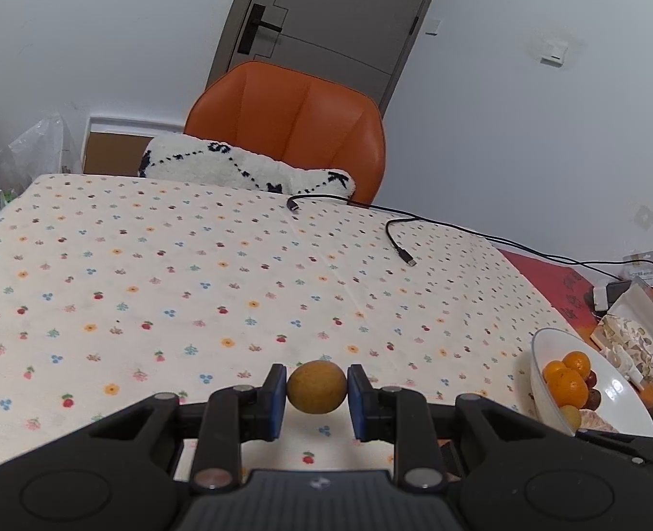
Let me know the depth of the orange chair @ <293, 125>. Use millimeters. Answer in a sentence.
The range from the camera to the orange chair @ <293, 125> is 842 millimeters.

Is the small round yellow-brown fruit @ <316, 387> set back farther from the camera than the white cushion @ <236, 169>? Yes or no?
no

How far back from the lens is the red mat @ <549, 275>? Use millimeters. Answer in a sentence.
The estimated depth of the red mat @ <549, 275> from the camera is 656 millimeters.

In terms of distance to the camera, which is greater: the spot at <179, 116> or the flowered tablecloth @ <178, 275>? Answer in a sentence.
Seen from the camera, of the spot at <179, 116> and the flowered tablecloth @ <178, 275> the further one is the spot at <179, 116>.

Judging from the image, how far is the flowered tablecloth @ <178, 275> from the small round yellow-brown fruit @ <316, 387>? Use millimeters. Answer in a sentence.
Measured point to point, the flowered tablecloth @ <178, 275> and the small round yellow-brown fruit @ <316, 387> are 161 millimeters apart.

The orange chair @ <293, 125> is how far from the red mat @ <549, 275>? Use millimeters. Answer in a sentence.
The real-world distance between the red mat @ <549, 275> and the orange chair @ <293, 125> is approximately 684 millimeters.

How far is the spot at <484, 130> from where the picture was taken? Use millimeters. Answer in a sentence.
The distance from the camera to the spot at <484, 130> comes out to 1184 millimeters.

